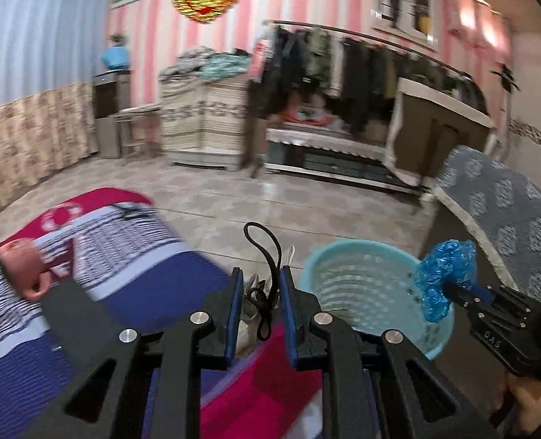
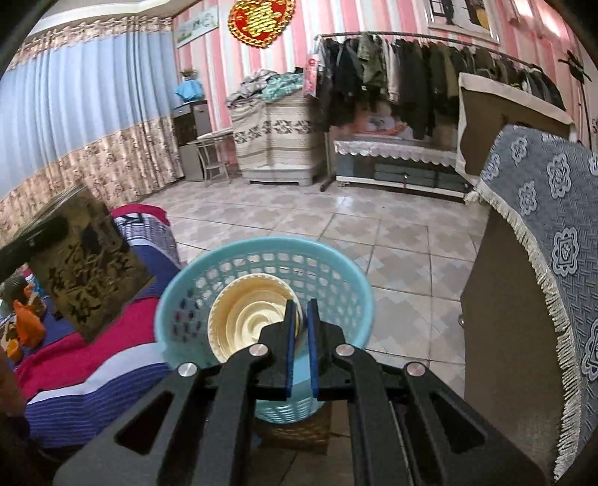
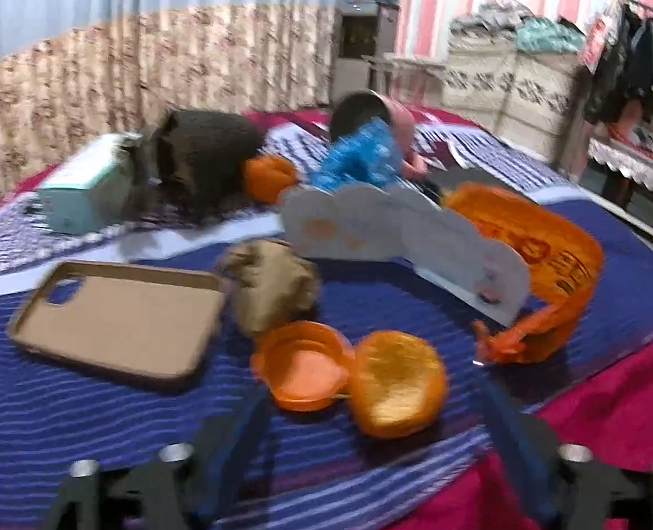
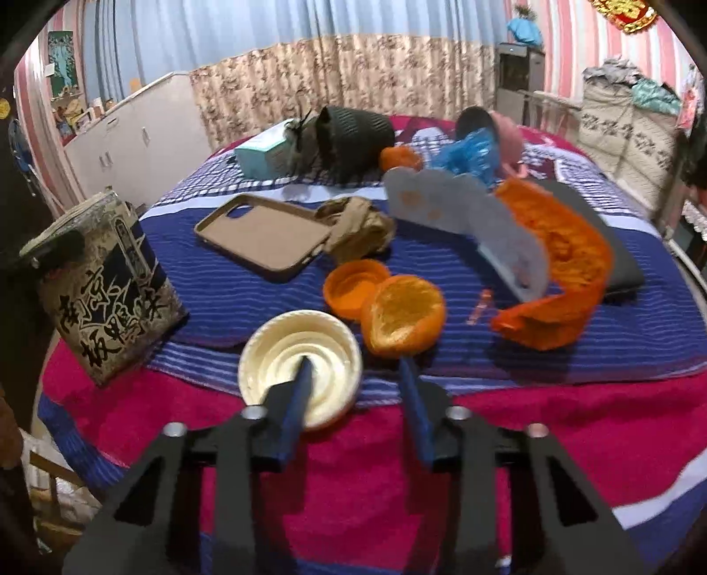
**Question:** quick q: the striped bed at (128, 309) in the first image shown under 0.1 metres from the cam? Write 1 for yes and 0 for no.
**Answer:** 0

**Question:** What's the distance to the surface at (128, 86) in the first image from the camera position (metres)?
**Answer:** It's about 1.97 metres away.

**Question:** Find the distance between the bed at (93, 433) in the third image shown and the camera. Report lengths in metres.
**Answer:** About 0.12 metres.

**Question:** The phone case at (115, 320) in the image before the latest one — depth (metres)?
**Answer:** The phone case at (115, 320) in the image before the latest one sits about 0.17 metres away.

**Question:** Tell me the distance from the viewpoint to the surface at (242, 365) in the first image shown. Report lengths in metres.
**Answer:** Close to 0.19 metres.

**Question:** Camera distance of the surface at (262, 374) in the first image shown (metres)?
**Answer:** Roughly 0.18 metres.

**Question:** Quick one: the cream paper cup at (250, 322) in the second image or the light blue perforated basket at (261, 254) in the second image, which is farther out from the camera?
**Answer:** Farther: the light blue perforated basket

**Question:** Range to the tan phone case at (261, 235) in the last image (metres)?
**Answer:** It's roughly 0.22 metres from the lens.

